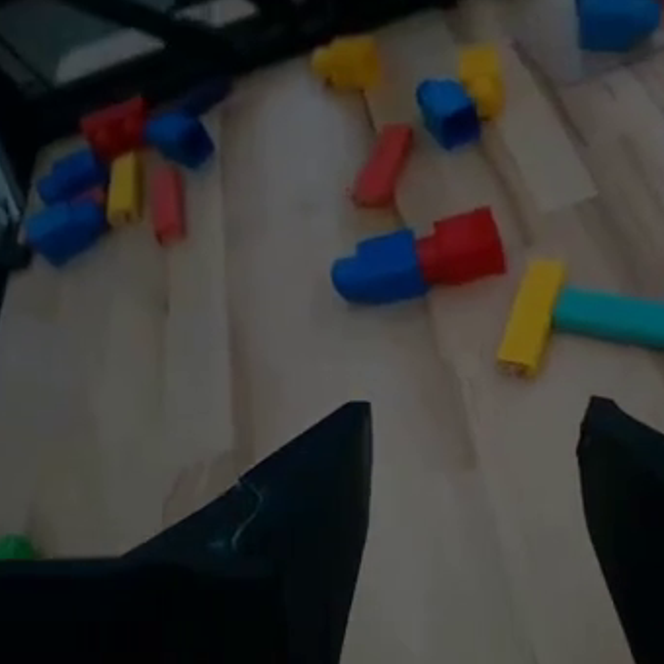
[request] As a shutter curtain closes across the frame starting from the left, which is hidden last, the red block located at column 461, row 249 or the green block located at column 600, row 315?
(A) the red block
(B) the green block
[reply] (B) the green block
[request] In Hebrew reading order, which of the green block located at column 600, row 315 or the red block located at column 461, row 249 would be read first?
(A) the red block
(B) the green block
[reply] (B) the green block
